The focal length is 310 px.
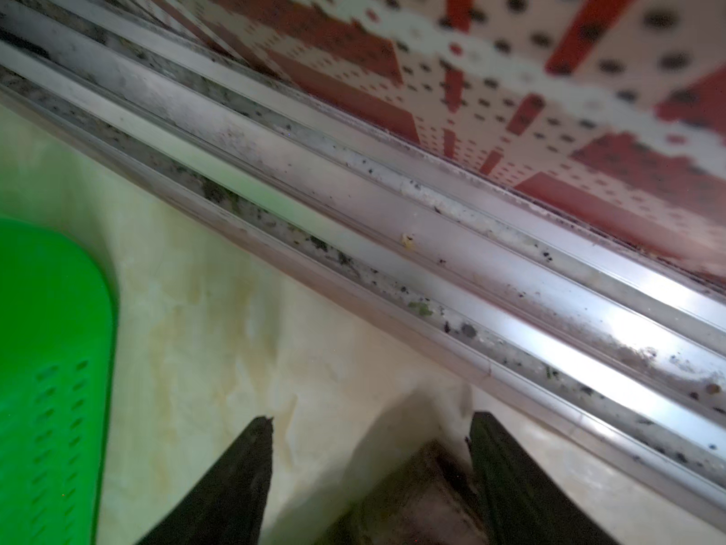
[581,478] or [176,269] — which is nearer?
[581,478]

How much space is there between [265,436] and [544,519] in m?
0.079

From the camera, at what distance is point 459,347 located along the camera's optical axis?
11.2 cm

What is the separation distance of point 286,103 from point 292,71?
0.028 m

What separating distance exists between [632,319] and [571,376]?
0.041 m

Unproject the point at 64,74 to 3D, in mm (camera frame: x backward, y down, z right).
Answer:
(-149, -90, -145)

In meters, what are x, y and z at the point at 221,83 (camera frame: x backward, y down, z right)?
(-0.153, -0.089, -0.071)

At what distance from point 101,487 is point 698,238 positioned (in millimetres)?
252

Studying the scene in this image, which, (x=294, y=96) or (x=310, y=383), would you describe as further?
(x=294, y=96)

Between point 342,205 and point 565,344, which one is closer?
point 565,344

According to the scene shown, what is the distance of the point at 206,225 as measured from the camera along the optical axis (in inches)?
4.72

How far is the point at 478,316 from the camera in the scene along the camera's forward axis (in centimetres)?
11.8

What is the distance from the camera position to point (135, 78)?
163 mm

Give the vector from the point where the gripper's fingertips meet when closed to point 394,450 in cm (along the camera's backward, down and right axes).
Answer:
(-1.4, 1.0, 0.9)

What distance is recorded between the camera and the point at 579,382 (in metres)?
0.110

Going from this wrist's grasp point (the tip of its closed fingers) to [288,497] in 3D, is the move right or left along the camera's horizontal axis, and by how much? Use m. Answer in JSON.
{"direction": "left", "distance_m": 0.032}

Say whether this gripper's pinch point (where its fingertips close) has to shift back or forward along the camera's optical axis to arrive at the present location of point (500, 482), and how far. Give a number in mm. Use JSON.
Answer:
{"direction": "back", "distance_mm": 18}

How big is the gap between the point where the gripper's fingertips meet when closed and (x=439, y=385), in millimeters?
29

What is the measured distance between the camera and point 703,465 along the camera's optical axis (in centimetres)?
10.2

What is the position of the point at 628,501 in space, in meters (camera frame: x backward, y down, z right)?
(-0.093, 0.066, 0.082)

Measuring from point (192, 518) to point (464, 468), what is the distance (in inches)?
3.20

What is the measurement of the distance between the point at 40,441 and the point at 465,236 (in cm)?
17.3

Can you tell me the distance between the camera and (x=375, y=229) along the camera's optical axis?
0.142m

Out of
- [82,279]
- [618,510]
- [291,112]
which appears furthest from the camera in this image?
[291,112]

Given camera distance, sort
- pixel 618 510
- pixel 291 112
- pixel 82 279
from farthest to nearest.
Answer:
pixel 291 112, pixel 82 279, pixel 618 510

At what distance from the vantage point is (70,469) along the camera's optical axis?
0.122 meters

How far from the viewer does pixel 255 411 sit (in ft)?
0.403
